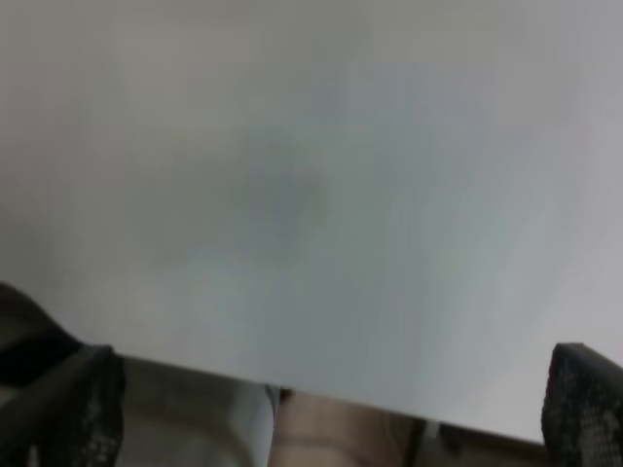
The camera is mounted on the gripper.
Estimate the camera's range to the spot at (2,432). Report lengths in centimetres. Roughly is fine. 8 cm
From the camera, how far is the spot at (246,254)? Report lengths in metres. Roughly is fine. 0.30 m
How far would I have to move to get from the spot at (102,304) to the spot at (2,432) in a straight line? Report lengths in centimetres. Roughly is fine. 23 cm
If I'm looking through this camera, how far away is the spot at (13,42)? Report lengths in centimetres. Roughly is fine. 30 cm
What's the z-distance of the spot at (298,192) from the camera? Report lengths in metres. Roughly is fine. 0.30 m
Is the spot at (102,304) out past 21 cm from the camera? Yes
